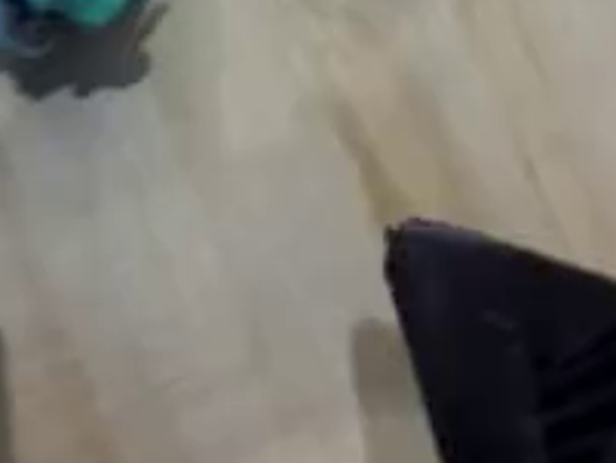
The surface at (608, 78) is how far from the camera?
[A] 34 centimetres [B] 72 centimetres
[A]
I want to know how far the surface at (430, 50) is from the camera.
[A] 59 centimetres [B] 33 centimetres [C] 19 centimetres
[B]
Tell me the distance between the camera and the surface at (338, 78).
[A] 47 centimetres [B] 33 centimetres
[B]
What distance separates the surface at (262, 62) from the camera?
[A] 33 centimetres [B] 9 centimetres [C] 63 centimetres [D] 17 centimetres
[A]
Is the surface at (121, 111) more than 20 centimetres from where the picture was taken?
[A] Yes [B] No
[A]
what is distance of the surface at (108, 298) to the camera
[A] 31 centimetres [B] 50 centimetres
[A]
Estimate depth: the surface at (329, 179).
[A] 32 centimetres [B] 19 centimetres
[A]
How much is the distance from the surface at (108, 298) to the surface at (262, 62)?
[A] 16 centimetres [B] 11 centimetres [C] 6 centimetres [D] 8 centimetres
[D]
